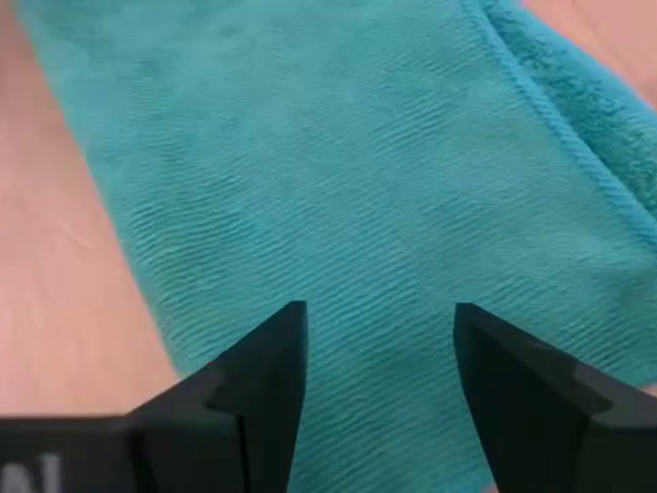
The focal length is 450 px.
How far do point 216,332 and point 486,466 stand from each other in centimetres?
7.7

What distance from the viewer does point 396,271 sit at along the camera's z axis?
0.393ft

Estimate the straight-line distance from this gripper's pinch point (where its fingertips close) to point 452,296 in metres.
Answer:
0.02

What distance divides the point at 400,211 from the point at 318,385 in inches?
2.06

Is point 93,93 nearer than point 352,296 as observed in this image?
No

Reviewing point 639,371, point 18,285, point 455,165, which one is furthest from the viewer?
point 18,285

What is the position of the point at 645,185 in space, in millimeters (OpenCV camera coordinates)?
(86, -17, 116)

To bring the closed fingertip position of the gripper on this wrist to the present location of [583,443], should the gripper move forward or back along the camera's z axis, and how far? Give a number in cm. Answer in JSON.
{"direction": "back", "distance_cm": 5.4}

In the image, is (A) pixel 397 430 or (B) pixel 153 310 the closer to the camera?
(A) pixel 397 430

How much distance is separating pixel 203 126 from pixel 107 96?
40mm

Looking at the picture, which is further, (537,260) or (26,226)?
(26,226)

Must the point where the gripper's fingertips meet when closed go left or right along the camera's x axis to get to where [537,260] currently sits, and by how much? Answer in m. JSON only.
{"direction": "right", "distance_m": 0.039}

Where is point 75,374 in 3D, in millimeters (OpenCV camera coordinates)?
(-76, 39, 136)

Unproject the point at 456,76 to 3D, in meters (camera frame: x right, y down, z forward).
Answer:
(0.040, -0.053, 0.136)

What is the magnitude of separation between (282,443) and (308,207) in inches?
2.74

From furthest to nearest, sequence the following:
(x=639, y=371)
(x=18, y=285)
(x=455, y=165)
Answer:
(x=18, y=285) → (x=455, y=165) → (x=639, y=371)

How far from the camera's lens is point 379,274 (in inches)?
4.74

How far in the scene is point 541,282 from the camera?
0.366ft

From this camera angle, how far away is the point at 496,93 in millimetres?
133

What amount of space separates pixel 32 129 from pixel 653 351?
0.21 metres

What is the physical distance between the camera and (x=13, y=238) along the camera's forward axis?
0.15m

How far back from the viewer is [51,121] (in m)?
0.16

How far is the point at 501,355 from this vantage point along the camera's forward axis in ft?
0.25

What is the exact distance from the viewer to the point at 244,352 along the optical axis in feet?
0.25

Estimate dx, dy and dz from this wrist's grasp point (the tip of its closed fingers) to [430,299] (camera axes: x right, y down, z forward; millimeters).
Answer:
(11, -5, 8)

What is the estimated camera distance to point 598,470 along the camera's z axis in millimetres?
52

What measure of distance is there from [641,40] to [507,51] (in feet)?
0.13
